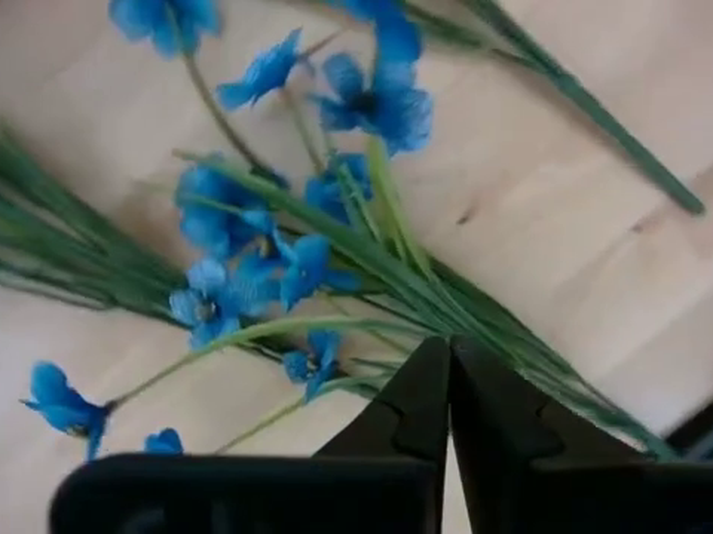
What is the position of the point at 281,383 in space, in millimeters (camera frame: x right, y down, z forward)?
(-29, 46, 193)

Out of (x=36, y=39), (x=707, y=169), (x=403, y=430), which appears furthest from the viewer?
(x=707, y=169)

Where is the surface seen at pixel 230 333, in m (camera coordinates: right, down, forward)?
(-0.048, 0.025, 0.187)

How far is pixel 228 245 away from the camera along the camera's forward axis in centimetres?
18.0

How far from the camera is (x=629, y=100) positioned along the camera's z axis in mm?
188

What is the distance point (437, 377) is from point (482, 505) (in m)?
0.021

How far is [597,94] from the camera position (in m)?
0.187

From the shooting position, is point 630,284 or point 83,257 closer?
point 83,257

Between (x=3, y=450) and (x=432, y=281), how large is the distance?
176 millimetres

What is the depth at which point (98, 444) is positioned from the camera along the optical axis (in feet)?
0.631

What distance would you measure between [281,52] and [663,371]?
0.689 ft

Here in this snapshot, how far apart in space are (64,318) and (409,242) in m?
0.132

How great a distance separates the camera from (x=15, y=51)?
170 mm

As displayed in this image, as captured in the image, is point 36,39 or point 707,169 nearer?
point 36,39

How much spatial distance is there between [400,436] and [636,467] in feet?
0.102

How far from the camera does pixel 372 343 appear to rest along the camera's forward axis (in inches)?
7.56

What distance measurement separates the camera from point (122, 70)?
174 millimetres

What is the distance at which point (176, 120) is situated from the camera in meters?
0.177

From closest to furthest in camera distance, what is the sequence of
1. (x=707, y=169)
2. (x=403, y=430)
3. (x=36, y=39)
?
1. (x=403, y=430)
2. (x=36, y=39)
3. (x=707, y=169)

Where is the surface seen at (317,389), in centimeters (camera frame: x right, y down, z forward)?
(-1.5, 4.9, 19.3)

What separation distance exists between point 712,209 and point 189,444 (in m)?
0.241

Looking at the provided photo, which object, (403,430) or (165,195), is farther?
(165,195)

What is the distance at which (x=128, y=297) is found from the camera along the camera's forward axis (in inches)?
7.25
